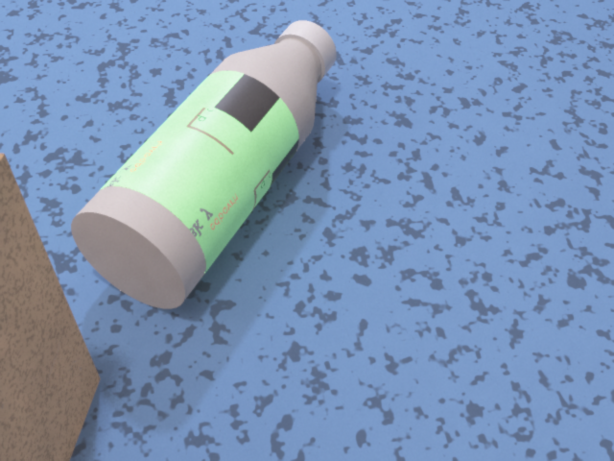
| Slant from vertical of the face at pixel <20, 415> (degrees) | 0 |
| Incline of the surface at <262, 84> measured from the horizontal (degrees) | 19 |
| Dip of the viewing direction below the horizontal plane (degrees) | 51 |
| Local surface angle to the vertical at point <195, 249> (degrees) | 21 |
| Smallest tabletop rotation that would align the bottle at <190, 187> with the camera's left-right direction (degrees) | 63 |
